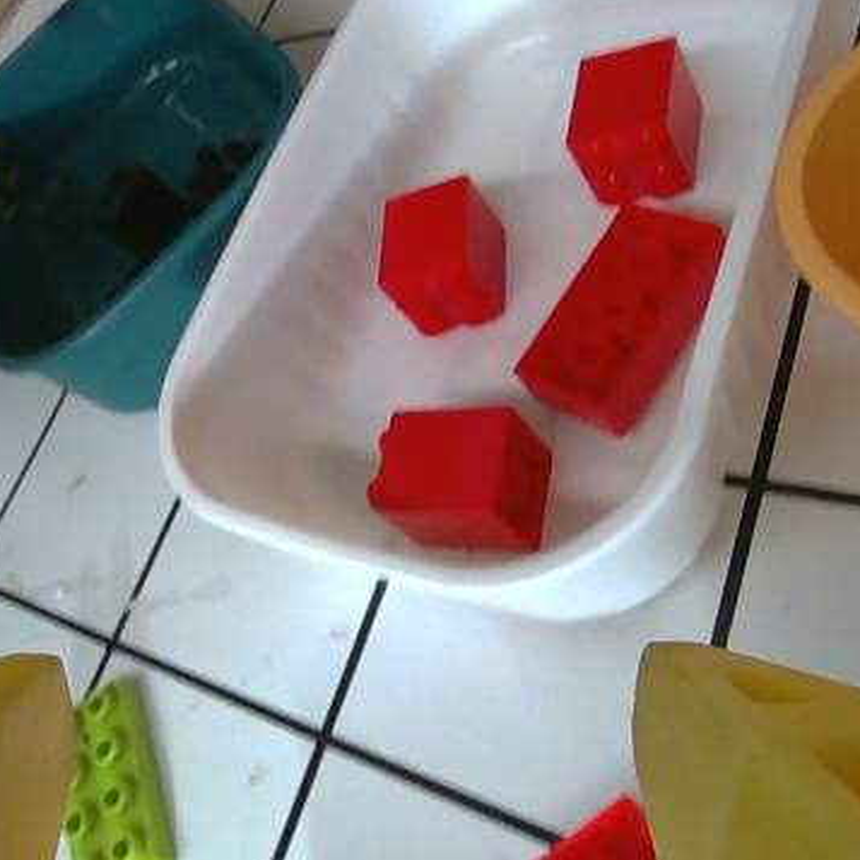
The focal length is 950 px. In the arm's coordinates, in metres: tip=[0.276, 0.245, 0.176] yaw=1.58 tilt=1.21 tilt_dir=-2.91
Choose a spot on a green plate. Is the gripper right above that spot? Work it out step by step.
Green plate: at (116, 796)
Going straight down, the gripper lands: below the image
Error right in the image ≈ -0.176 m
Error up in the image ≈ 0.049 m
Image right, in the arm's axes = (cos(yaw), sin(yaw)) = (cos(1.58), sin(1.58)) = (-0.009, 1.000)
Image up, in the arm's axes = (-sin(yaw), cos(yaw)) = (-1.000, -0.009)
Move = error right * image right + error up * image up = -0.176 * (-0.009, 1.000) + 0.049 * (-1.000, -0.009) = (-0.047, -0.176) m
Goal = tip + move = (0.276, 0.245) + (-0.047, -0.176) = (0.229, 0.069) m
Length of the move = sqrt((-0.047)^2 + (-0.176)^2) = 0.182 m
Lined up (within 0.02 m)? 0.182 >= 0.02, so no
